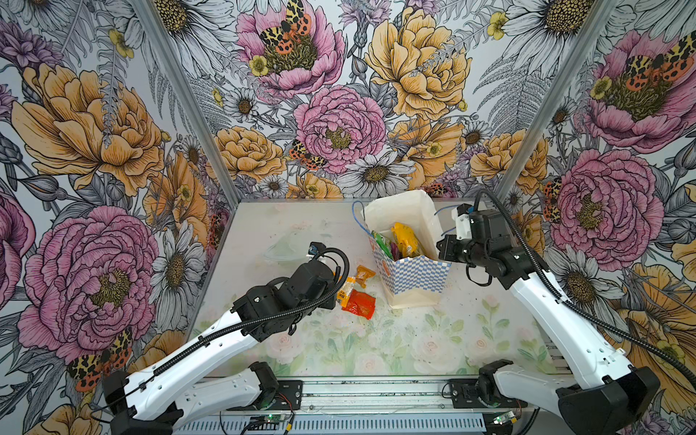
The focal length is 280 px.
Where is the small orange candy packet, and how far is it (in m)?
(363, 273), 0.975 m
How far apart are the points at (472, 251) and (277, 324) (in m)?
0.438
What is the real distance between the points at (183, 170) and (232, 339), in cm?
69.1
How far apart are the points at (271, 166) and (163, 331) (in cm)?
67.4
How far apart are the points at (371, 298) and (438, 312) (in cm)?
22.4
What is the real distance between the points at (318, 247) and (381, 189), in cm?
68.2
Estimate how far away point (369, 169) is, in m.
1.145
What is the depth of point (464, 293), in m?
0.954
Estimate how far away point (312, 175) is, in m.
1.160
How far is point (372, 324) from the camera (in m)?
0.883
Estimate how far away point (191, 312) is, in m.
0.942
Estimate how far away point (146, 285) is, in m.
0.737
